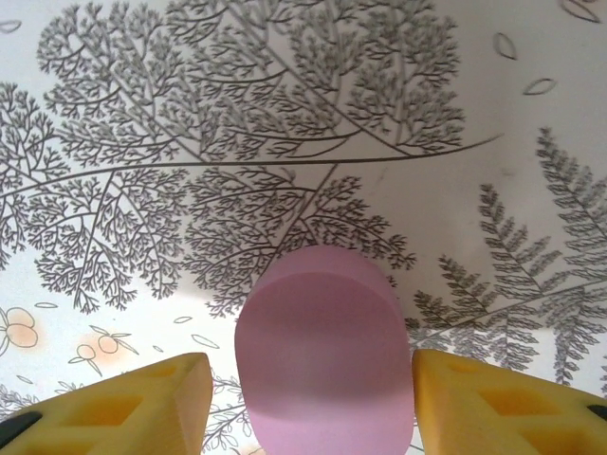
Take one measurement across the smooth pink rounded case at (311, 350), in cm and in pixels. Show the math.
Real size ~ 4.0 cm
Edge pixels: (235, 350), (408, 350)
Apparent size = 408 - 235 = 173 px
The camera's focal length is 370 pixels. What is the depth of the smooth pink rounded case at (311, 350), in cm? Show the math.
Depth = focal length * real size / apparent size = 370 * 4.0 / 173 = 8.6 cm
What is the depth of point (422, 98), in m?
0.088
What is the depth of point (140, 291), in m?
0.112
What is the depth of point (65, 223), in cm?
10.9
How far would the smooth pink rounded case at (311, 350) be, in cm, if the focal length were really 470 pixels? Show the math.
Depth = focal length * real size / apparent size = 470 * 4.0 / 173 = 10.9 cm
